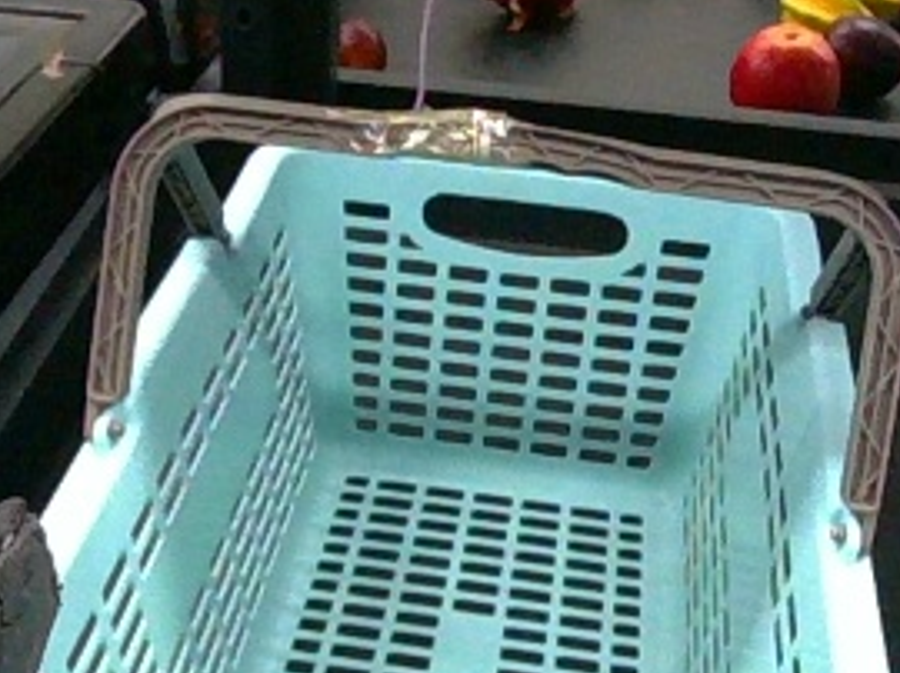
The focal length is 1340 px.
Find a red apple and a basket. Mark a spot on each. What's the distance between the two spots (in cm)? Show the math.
Red apple: at (788, 68), depth ≈ 117.5 cm
Basket: at (468, 651), depth ≈ 67.3 cm
Difference in the image plane ≈ 48.1 cm
Depth difference = 117.5 - 67.3 = 50.2 cm
Distance = sqrt(difference in the image plane^2 + depth difference^2) = sqrt(48.1^2 + 50.2^2) = 69.5 cm
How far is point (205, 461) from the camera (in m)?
0.58
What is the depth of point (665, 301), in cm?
71.9
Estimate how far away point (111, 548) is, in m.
0.49
